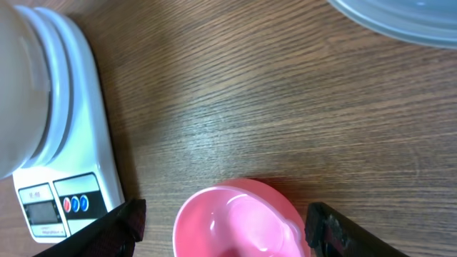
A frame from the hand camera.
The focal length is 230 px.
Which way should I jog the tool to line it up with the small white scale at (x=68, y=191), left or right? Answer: Left
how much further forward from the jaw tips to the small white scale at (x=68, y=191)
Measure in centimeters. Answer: 8.7 centimeters
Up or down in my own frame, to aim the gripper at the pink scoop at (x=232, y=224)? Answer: Down
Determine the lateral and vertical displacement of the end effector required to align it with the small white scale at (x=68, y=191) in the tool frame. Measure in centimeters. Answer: 13.8 centimeters to the left and 6.3 centimeters down
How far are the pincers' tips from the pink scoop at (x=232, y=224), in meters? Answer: 0.056 meters
